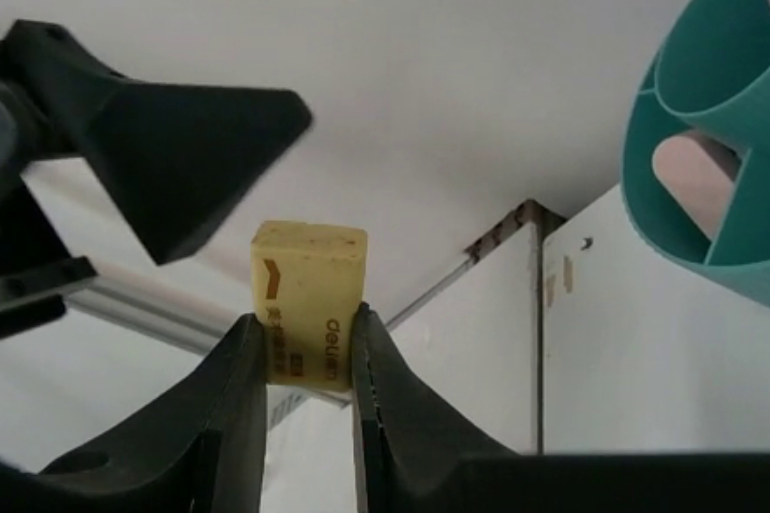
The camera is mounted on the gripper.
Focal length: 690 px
Prompt: Let's figure out how wide the eraser at column 308, row 267 is. I need it in cm.
Response: Close to 2.0 cm.

Prompt: Length of the eraser at column 308, row 267? I need it in cm.
Response: Estimated 3.2 cm.

Prompt: What's the camera's distance to the eraser at column 308, row 267? I need it in cm.
Response: I'd estimate 13.3 cm.

